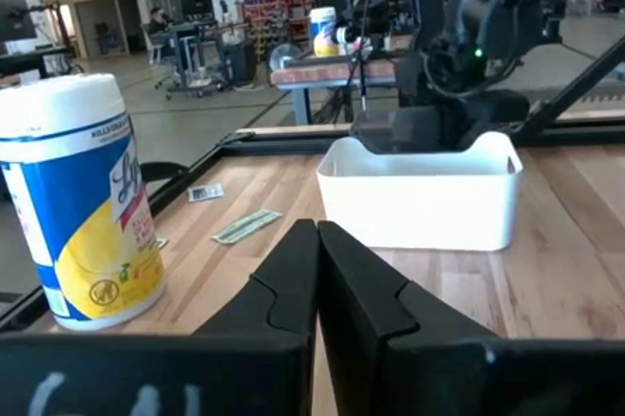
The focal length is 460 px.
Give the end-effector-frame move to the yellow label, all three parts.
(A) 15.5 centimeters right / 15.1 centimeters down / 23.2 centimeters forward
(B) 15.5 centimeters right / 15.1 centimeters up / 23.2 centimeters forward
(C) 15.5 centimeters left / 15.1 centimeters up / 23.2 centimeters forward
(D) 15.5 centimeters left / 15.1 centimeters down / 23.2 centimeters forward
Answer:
(D) 15.5 centimeters left / 15.1 centimeters down / 23.2 centimeters forward
